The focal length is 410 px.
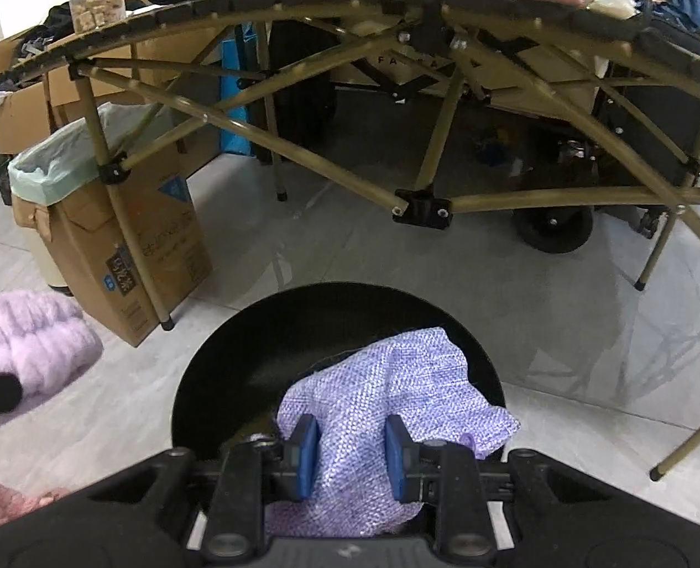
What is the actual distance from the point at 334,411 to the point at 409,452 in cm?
4.0

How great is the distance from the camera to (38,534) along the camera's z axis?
0.142 ft

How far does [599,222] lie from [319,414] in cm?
100.2

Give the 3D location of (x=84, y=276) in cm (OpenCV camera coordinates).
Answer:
(-41.2, -2.2, 54.6)

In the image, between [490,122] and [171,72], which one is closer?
[171,72]

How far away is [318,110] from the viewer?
860 mm

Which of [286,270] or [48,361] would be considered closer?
[48,361]

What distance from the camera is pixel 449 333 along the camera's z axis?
0.981 feet

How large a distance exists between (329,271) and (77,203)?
1.507 ft

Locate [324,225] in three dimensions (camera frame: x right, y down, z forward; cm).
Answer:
(-5.4, -12.6, 87.5)

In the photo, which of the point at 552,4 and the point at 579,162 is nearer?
the point at 552,4

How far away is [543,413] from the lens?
53.1cm

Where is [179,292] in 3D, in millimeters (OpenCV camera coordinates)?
(-309, 11, 706)

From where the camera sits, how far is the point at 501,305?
688 millimetres

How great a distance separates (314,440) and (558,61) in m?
0.758

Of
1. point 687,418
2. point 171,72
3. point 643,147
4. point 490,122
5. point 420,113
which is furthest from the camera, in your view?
point 420,113

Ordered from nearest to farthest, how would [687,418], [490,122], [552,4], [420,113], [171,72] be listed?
[552,4] < [687,418] < [171,72] < [490,122] < [420,113]

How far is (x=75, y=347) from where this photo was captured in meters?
0.174

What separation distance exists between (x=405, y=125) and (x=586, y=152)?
0.687 metres

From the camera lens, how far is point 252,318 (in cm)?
31.5

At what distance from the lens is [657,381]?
550 millimetres

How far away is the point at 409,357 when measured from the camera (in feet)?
0.551

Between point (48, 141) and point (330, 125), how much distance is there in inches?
35.82
